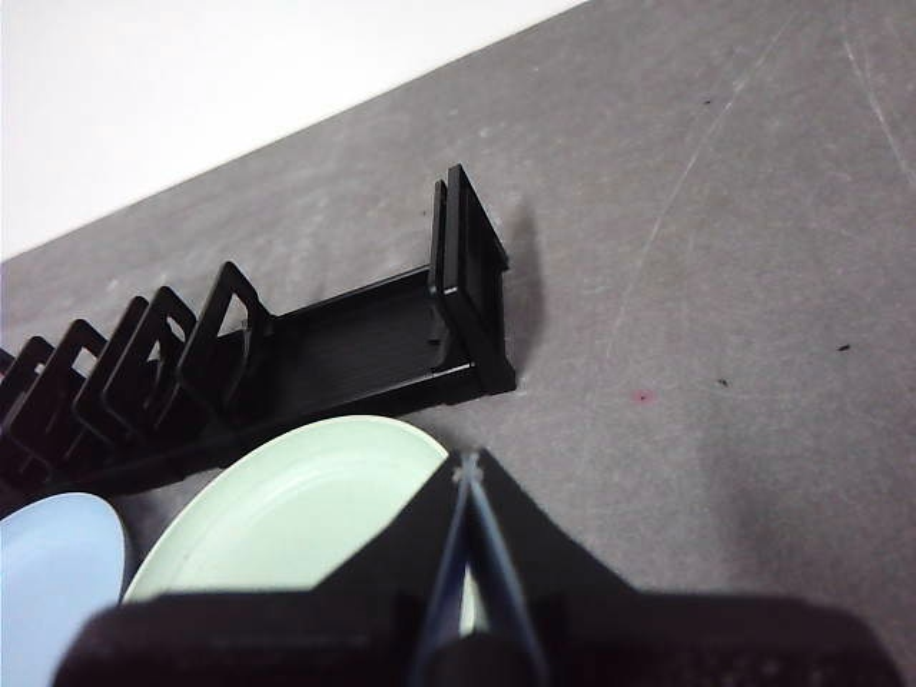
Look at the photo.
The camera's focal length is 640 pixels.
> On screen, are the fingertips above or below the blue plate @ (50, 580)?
above
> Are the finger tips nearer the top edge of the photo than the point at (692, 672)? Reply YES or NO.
YES
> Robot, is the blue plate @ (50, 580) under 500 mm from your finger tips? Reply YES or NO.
YES
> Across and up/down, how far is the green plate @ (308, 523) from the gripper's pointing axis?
88 mm left; 149 mm down
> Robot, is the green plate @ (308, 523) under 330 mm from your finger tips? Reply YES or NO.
YES
